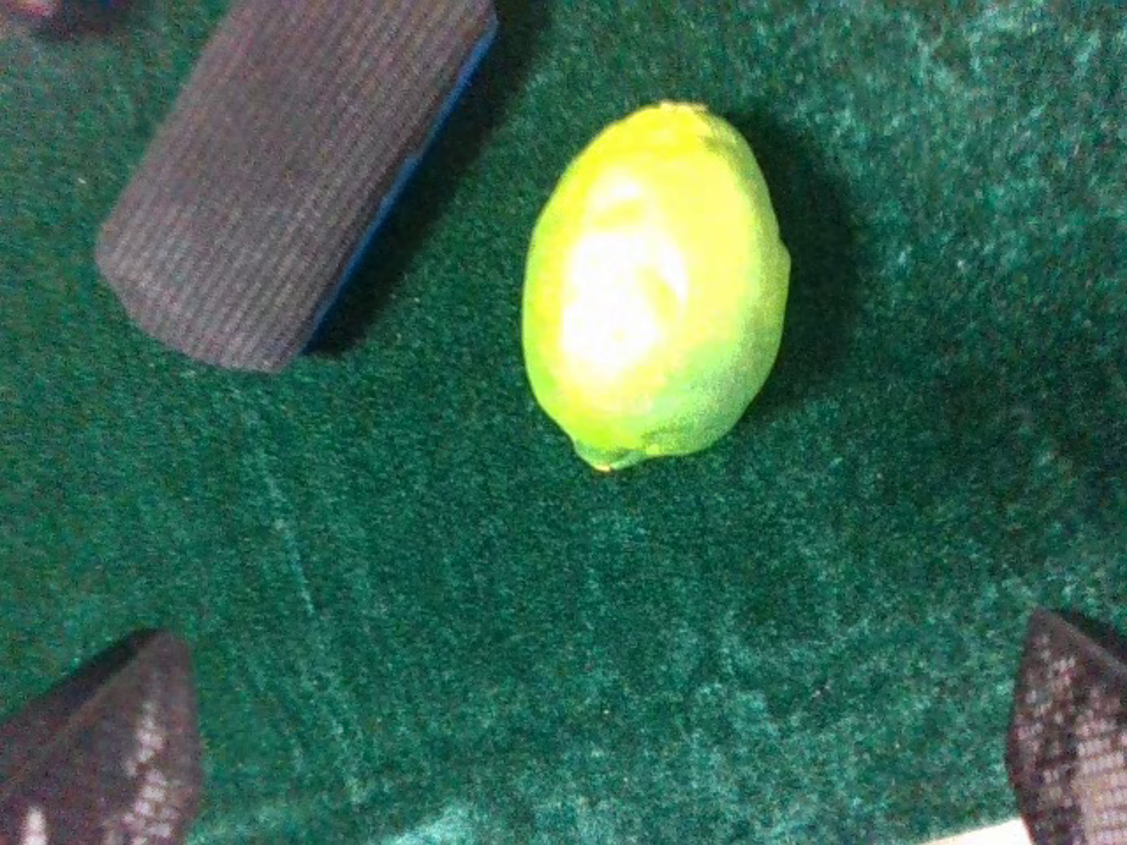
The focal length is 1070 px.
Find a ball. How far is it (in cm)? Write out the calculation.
Location: (655, 282)
Opposite edges: (655, 104), (655, 456)
Size in the image = 456 − 104 = 352 px
Real size ≈ 8.3 cm
Distance from the camera = focal length × real size / size in the image = 1070 × 8.3 / 352 = 25.2 cm
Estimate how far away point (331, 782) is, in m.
0.327
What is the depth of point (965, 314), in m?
0.291
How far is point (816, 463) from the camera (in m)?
0.301
